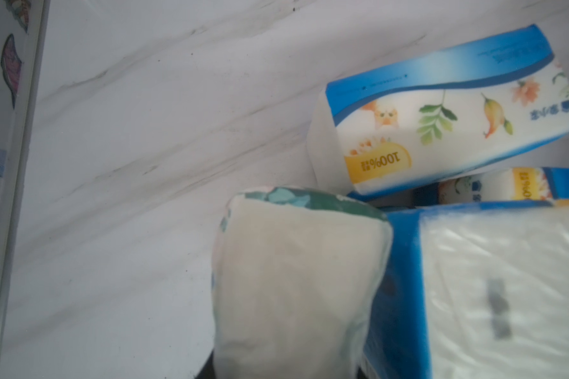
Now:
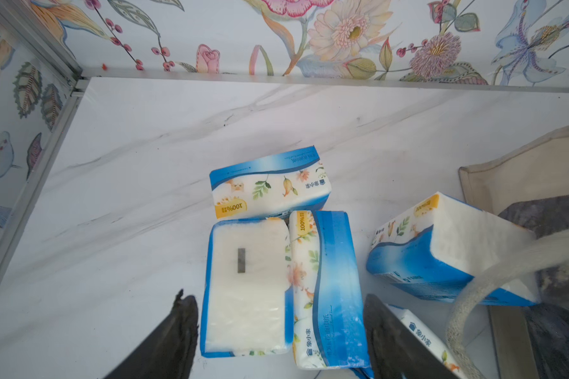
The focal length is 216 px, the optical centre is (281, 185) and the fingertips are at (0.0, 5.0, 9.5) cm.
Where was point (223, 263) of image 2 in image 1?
[456, 313]
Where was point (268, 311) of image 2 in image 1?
out of view
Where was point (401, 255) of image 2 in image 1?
out of view
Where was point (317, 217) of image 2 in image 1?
[555, 182]
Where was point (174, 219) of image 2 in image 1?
[233, 169]
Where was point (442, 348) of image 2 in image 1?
out of view
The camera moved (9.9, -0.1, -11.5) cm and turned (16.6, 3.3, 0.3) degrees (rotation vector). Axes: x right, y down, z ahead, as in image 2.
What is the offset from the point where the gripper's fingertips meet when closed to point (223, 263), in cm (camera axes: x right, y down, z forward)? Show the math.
Match in image 1: (456, 313)
Lens distortion: small
With the camera's turn undone = (456, 313) rotated by (-16.6, -3.3, -0.3) degrees = (478, 407)
Parallax in x = 478 - 223 = 255 px
Pixels from centre = 478 - 281 = 197 px
Depth = (focal length * move right - pixels from centre * move ahead) / parallax = (216 * 9.9 - 197 * (-11.5)) / 255 = (2138.4 - (-2265.5)) / 255 = 4403.9 / 255 = 17.3 cm
Right of the camera ~ -4.7 cm
Down from the camera ~ 5.9 cm
Offset = (right, down, depth) - fingertips = (-4.7, 5.9, 17.3) - (0.0, 5.0, 9.5) = (-4.7, 0.9, 7.8) cm
Is that point where the fingertips would close? no
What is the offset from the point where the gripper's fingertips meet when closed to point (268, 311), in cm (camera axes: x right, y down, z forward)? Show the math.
Match in image 1: out of view, so can't triangulate
Depth ~ 16.1 cm
Right of the camera ~ -1.0 cm
Down from the camera ~ 8.8 cm
Offset = (right, down, depth) - fingertips = (-1.0, 8.8, 16.1) - (0.0, 5.0, 9.5) = (-1.0, 3.8, 6.6) cm
Is that point where the fingertips would close? no
